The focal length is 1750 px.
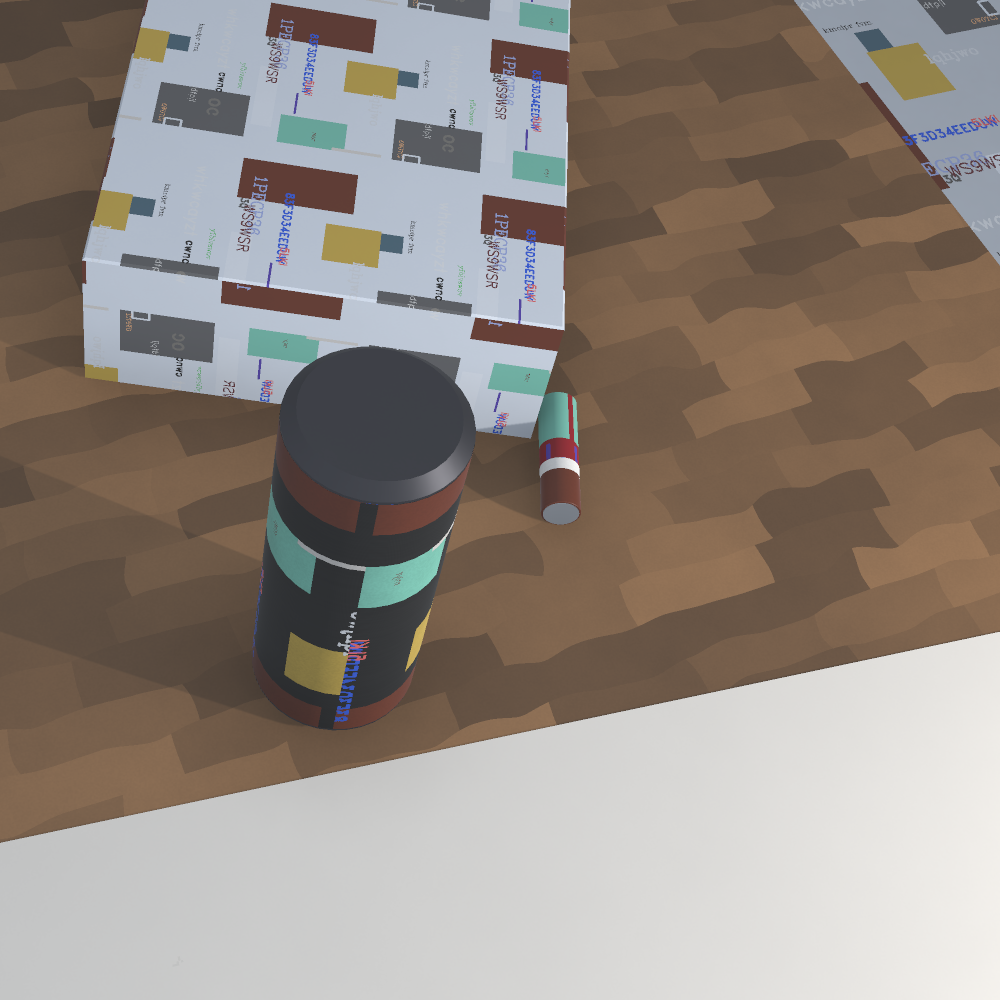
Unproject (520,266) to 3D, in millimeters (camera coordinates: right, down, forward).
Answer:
(7, -81, 605)

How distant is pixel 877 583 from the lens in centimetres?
63.2

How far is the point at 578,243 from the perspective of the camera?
705 millimetres

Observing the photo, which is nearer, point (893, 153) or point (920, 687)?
point (920, 687)

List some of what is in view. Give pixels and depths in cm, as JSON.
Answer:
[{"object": "can", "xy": [357, 532], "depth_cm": 46.5}]

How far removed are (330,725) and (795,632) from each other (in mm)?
171

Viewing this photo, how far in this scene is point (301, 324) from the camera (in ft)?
1.953

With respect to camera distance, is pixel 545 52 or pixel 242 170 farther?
pixel 545 52

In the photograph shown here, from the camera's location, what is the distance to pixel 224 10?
2.151 feet

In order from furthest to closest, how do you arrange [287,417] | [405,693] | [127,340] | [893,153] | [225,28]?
[893,153]
[225,28]
[127,340]
[405,693]
[287,417]

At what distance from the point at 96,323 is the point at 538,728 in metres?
0.205

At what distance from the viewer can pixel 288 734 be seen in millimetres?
556

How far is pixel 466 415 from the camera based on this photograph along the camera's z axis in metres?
0.472

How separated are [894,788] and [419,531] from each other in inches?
8.22

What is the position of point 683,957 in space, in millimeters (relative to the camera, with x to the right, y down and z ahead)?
(56, 140, 535)

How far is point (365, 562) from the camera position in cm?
47.6

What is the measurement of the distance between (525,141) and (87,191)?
0.173 meters

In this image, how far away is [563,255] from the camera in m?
0.612
